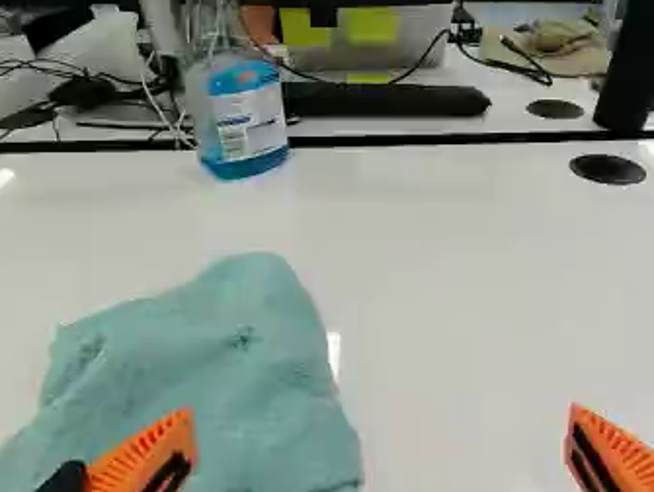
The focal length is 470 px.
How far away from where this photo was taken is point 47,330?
1.216ft

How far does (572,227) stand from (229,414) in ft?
1.274

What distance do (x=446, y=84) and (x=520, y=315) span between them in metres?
0.643

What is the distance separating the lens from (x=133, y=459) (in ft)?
0.464

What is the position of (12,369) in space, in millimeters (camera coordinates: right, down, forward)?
(-217, 87, 336)

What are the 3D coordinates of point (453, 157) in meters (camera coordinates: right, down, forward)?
(0.167, -0.115, 0.622)

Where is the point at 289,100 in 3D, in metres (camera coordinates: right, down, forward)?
(-0.053, -0.215, 0.755)

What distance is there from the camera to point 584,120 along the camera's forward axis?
0.707 m

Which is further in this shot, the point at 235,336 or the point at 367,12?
the point at 367,12

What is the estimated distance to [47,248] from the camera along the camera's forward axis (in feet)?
1.569

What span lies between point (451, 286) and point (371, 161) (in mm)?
278

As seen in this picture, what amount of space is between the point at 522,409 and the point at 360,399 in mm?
104

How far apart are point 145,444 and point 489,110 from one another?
0.746 m

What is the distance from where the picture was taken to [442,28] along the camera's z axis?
88.4 centimetres

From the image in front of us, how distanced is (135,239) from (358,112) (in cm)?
40.7

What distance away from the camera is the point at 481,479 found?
23.4 centimetres

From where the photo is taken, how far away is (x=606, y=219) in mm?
469

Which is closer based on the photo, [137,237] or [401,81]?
[137,237]

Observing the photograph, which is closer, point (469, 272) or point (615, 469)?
point (615, 469)

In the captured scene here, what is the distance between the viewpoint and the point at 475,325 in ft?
1.129

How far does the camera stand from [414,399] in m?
0.287

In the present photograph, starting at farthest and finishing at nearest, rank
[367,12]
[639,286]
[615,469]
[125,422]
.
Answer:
[367,12]
[639,286]
[125,422]
[615,469]

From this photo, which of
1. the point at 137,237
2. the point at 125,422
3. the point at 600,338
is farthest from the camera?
the point at 137,237
